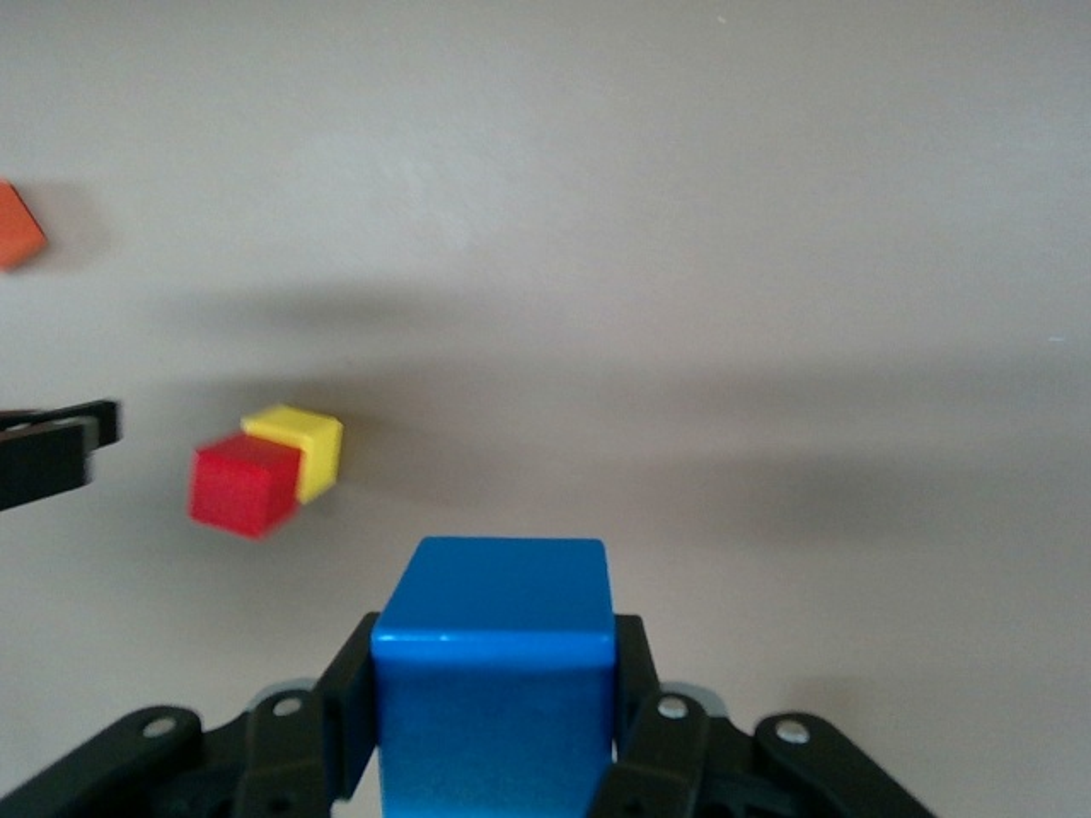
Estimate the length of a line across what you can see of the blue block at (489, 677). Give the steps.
Physical span ≈ 4.7 cm
Opposite edges: (375, 677), (614, 677)
Apparent span = 614 − 375 = 239 px
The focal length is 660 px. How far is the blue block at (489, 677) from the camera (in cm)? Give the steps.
Depth = focal length × physical span / apparent span = 660 × 4.7 / 239 = 13.0 cm
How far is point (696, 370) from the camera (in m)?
0.447
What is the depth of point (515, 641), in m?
0.129
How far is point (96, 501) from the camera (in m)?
0.529
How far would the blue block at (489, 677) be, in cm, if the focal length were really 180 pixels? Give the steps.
Depth = focal length × physical span / apparent span = 180 × 4.7 / 239 = 3.5 cm
